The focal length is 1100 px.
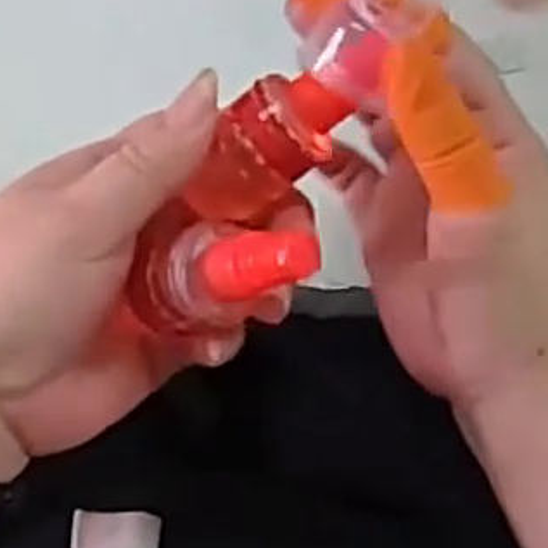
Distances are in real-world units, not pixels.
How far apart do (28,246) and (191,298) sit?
4.7 centimetres

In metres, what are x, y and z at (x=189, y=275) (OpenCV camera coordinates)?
(-0.024, 0.000, 0.310)

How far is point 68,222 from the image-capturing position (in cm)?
31.1

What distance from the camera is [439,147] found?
1.016 feet

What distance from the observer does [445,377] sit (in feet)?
1.15

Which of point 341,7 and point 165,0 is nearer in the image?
point 341,7

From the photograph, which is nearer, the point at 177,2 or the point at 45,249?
the point at 45,249

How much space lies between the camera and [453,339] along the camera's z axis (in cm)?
33.5

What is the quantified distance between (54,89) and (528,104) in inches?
7.69

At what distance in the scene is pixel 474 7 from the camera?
18.07 inches

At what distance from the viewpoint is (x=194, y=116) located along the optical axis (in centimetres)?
31.7

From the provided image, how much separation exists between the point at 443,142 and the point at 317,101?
0.126 ft

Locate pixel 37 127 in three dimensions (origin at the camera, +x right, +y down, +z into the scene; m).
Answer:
(-0.093, -0.058, 0.444)

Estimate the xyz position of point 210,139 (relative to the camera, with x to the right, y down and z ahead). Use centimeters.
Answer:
(-1.8, -3.8, 31.7)

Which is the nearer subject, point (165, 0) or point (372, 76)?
point (372, 76)

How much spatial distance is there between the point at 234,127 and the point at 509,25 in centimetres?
18.9

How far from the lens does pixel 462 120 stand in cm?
30.7

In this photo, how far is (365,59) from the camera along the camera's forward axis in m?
0.31

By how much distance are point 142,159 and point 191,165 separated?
0.01 meters

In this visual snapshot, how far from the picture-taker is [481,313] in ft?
1.07

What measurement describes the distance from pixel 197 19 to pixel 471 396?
198 millimetres
